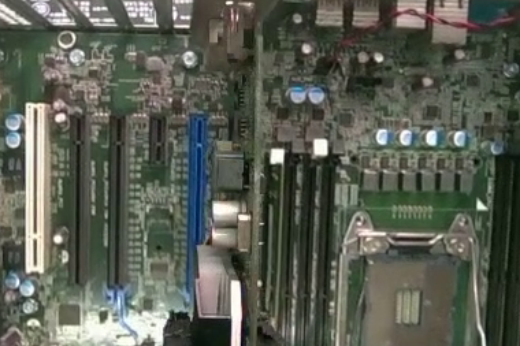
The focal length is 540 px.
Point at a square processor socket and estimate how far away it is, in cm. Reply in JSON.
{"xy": [408, 298], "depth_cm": 29.0}
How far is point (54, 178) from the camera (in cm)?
28.1
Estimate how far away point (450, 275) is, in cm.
28.8
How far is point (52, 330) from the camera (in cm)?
28.7
